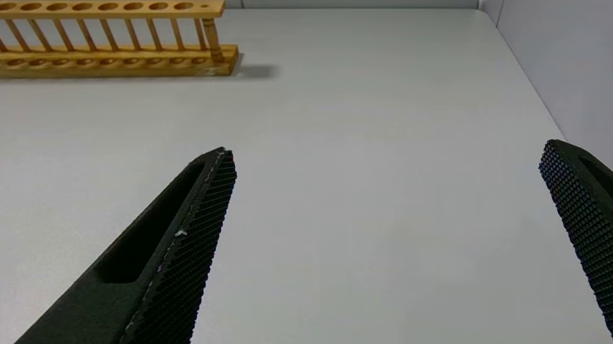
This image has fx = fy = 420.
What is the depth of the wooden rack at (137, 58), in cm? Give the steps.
True span ~ 9.3 cm
Edges: (92, 0), (92, 76)
Span in the image = 76 - 0 = 76 px
Depth = focal length * true span / span in the image = 420 * 9.3 / 76 = 51.4 cm
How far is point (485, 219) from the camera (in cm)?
37.4
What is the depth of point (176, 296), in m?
0.077
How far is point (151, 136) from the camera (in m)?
0.430
